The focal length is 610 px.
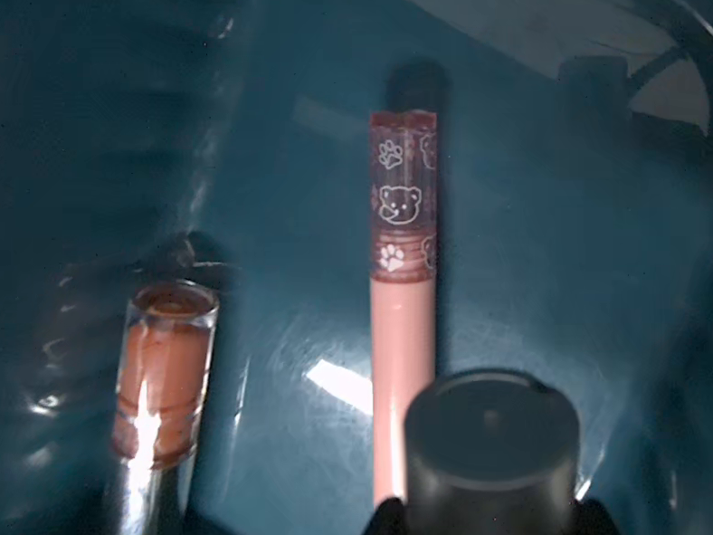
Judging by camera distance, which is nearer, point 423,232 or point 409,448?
point 409,448

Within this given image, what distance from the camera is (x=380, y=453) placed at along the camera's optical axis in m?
0.170

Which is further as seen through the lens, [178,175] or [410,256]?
[178,175]

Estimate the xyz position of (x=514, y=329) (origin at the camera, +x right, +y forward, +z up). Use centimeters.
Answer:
(4.3, 16.2, -1.5)

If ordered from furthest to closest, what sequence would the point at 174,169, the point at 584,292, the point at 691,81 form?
the point at 174,169
the point at 584,292
the point at 691,81

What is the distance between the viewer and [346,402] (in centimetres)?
18.7

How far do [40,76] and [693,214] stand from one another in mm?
144

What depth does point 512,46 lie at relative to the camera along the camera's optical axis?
0.143m

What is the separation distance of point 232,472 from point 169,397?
3.7 centimetres

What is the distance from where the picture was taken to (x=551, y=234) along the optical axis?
151mm

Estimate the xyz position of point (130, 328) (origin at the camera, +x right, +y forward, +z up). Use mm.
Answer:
(-57, 184, -13)

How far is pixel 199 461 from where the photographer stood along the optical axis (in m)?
0.211

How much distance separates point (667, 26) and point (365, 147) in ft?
0.271

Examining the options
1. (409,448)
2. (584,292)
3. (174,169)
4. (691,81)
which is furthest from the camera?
(174,169)

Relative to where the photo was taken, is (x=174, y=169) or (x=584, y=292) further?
(x=174, y=169)

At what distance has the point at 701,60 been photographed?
12.6 centimetres

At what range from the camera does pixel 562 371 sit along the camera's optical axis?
159 millimetres

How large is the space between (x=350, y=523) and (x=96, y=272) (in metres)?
0.097

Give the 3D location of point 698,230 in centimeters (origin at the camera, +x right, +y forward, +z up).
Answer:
(8.4, 13.6, 0.8)

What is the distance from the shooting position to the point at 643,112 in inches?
5.29

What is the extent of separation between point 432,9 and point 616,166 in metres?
0.060

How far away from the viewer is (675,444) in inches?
5.72

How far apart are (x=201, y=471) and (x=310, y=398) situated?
4.5 cm
